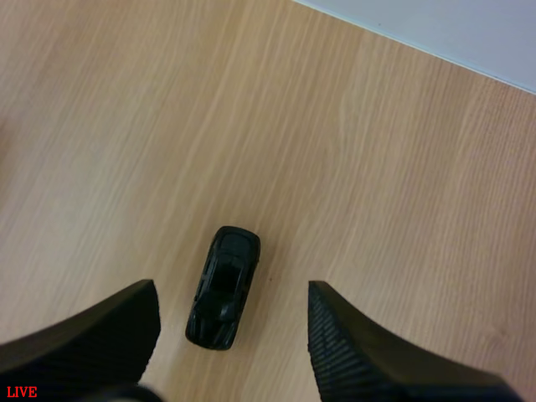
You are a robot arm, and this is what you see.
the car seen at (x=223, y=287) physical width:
28 mm
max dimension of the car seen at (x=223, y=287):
67 mm
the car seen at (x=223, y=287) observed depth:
176 mm
